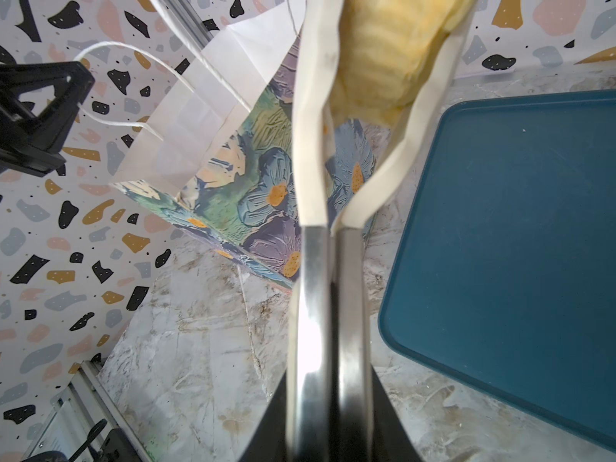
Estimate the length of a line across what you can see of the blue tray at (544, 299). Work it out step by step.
True size ~ 37.9 cm
Edge pixels: (541, 95), (541, 417)
Size in the image = 417 - 95 = 322 px
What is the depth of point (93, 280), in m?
0.558
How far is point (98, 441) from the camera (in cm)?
44.0
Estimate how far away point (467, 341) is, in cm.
28.1
